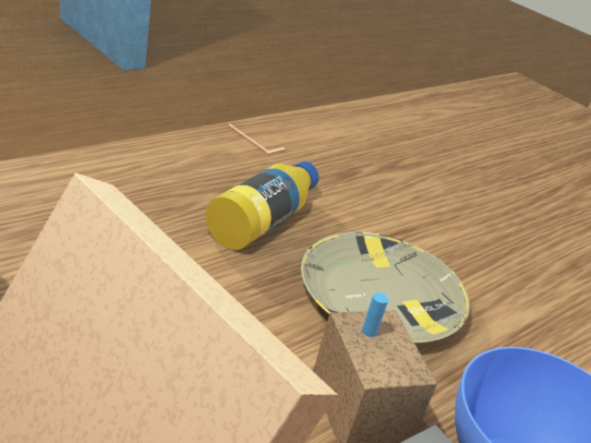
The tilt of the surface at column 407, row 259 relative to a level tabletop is 27°.
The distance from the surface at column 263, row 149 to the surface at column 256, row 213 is 20 centimeters.
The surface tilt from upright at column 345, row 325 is 90°.
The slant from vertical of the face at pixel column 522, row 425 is 42°.
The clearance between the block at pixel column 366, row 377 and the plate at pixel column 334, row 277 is 2 centimeters.
